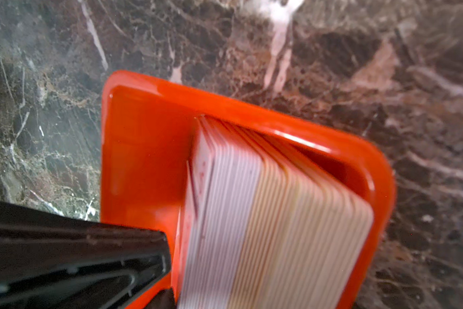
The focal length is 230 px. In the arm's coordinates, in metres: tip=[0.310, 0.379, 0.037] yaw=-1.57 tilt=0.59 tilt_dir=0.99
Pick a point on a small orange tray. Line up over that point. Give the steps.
Small orange tray: at (146, 192)
Where the gripper would land: (247, 301)
Offset right in the image ~ -0.046 m
Offset up in the image ~ 0.040 m
Image right, in the arm's axes = (cos(yaw), sin(yaw)) = (cos(-1.57), sin(-1.57)) = (0.001, -1.000)
Image up, in the arm's axes = (-sin(yaw), cos(yaw)) = (1.000, 0.001)
Move = offset right * image right + offset up * image up = -0.046 * (0.001, -1.000) + 0.040 * (1.000, 0.001) = (0.040, 0.046) m
New position = tip + move = (0.310, 0.379) + (0.040, 0.046) = (0.350, 0.425) m
Length of the move = sqrt(0.040**2 + 0.046**2) = 0.061 m
Lined up to begin with (within 0.02 m)? 0.061 >= 0.02, so no
